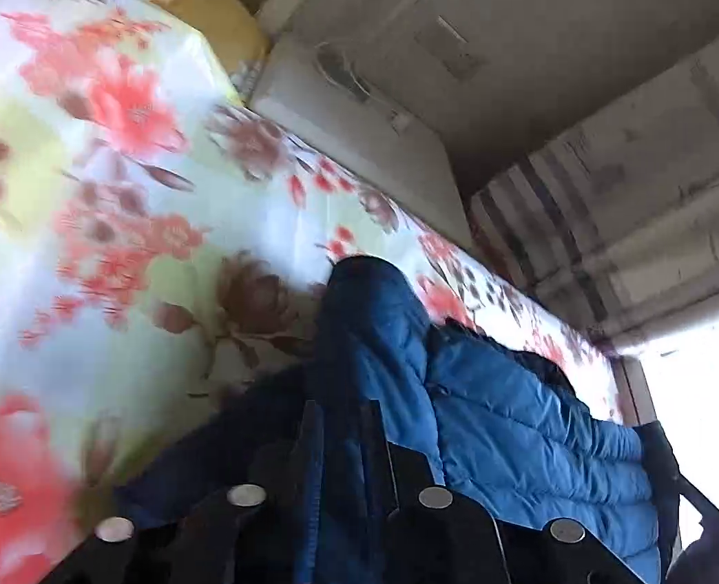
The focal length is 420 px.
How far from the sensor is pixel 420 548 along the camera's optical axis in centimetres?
7.0

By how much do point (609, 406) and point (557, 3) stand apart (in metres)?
0.897

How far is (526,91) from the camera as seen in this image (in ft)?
3.182

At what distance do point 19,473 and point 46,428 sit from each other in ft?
0.071

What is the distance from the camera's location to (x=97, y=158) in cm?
17.8

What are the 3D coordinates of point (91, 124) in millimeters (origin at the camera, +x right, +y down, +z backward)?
(-136, -88, -175)

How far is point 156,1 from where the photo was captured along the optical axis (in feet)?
1.631

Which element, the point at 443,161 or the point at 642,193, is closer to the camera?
the point at 642,193

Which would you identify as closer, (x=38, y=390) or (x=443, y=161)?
(x=38, y=390)

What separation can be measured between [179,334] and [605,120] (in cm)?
96.3

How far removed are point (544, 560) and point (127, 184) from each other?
0.231m

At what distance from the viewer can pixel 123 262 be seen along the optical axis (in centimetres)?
17.8

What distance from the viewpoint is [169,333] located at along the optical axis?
0.179 metres

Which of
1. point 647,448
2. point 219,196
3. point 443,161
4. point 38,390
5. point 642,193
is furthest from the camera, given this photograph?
point 443,161

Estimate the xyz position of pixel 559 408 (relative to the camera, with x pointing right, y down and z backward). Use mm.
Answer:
(143, 81, -271)

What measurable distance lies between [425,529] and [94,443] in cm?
13.0

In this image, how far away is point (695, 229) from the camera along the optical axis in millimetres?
617

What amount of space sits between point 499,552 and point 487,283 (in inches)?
16.01

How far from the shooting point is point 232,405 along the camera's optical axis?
17.1 centimetres

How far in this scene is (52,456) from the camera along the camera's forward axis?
0.117 m

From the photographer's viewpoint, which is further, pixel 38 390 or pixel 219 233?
pixel 219 233

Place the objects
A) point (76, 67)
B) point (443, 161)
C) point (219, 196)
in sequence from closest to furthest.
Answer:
point (76, 67) → point (219, 196) → point (443, 161)

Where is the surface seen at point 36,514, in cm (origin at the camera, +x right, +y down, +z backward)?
(-11.3, 7.7, -10.1)
